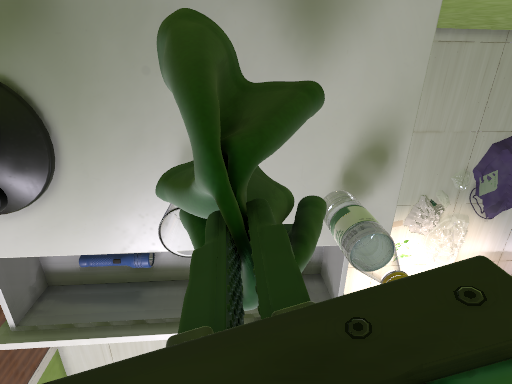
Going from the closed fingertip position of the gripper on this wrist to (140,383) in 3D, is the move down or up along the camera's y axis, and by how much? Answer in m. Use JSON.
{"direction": "down", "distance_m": 0.022}

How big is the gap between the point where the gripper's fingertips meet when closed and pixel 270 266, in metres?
0.057

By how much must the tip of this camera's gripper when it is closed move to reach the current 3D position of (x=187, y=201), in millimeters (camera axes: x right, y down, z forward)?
(-33, -9, 24)

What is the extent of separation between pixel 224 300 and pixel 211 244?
3.2 cm

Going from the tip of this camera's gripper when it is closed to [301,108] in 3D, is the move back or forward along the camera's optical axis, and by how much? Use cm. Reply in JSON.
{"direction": "forward", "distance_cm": 3.6}

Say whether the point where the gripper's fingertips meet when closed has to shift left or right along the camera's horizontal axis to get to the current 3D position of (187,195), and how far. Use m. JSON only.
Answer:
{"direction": "left", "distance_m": 0.032}

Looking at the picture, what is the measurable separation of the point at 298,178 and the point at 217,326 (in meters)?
0.422

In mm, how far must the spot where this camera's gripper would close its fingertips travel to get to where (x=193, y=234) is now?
64

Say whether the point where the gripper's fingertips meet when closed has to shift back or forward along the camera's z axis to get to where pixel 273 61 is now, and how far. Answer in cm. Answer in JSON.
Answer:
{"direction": "forward", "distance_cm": 26.8}

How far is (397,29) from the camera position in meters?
0.418

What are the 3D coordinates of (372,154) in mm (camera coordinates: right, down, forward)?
(188, -60, 488)

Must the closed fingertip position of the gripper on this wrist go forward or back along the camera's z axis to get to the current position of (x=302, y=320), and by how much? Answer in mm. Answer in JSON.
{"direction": "back", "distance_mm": 92}

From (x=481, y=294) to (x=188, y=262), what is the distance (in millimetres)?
747

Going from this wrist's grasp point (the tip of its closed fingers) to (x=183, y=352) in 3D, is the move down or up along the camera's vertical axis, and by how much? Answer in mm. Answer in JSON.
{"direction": "down", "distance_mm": 18}

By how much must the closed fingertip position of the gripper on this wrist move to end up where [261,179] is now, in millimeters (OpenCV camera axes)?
(11, -25, 88)

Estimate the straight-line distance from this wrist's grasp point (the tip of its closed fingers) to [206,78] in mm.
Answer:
81

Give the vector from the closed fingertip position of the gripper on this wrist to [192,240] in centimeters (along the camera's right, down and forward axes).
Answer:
(-3.6, 1.8, 5.2)

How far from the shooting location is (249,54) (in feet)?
1.357

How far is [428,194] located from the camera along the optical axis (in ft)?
5.349

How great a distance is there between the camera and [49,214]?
48.0cm
